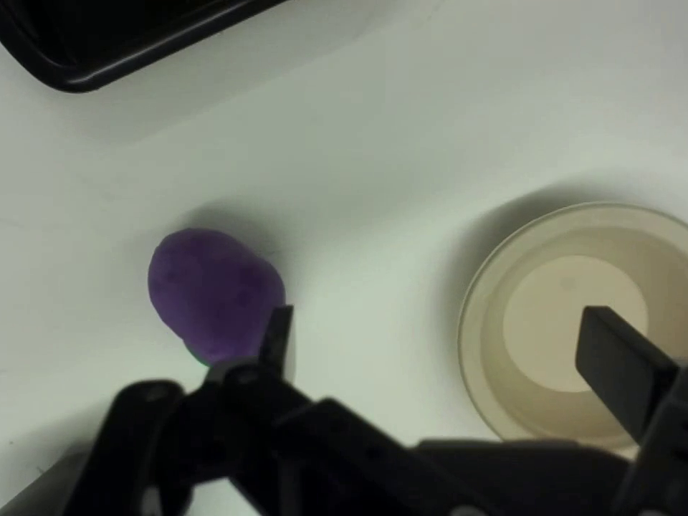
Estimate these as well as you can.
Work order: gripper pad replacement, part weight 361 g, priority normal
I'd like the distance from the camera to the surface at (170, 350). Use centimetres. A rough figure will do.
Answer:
35 cm
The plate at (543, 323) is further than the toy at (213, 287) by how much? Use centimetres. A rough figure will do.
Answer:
6 cm
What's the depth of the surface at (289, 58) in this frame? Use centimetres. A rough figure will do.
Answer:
32 cm
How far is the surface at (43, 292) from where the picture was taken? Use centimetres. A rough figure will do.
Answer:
34 cm
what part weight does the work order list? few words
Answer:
361 g
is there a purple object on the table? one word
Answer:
Yes
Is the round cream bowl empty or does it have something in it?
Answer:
The bowl looks empty.
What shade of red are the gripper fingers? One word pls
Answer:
Black
